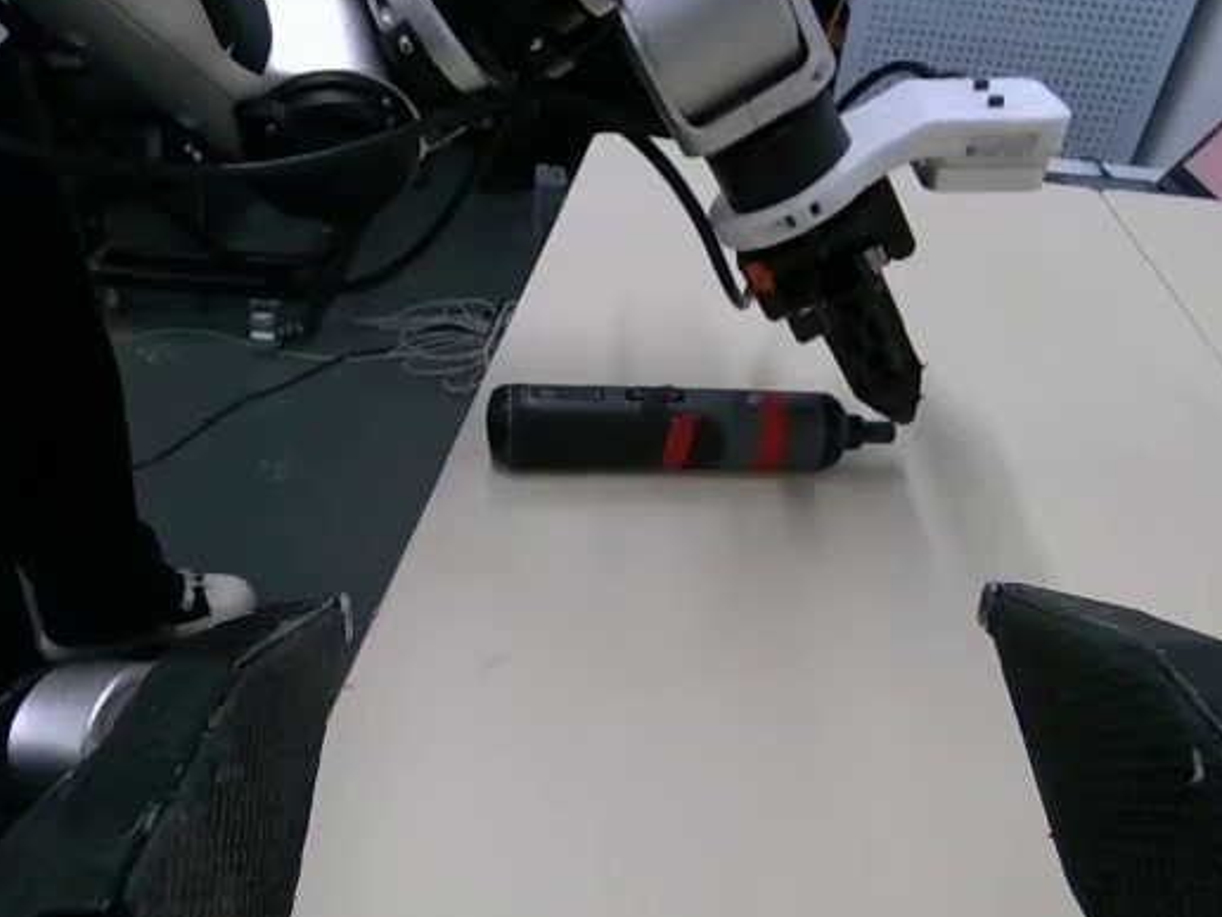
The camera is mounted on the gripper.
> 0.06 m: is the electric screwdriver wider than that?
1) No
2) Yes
1) No
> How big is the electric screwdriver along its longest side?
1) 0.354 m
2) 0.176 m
2) 0.176 m
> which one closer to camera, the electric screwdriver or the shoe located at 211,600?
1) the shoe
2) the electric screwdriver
2) the electric screwdriver
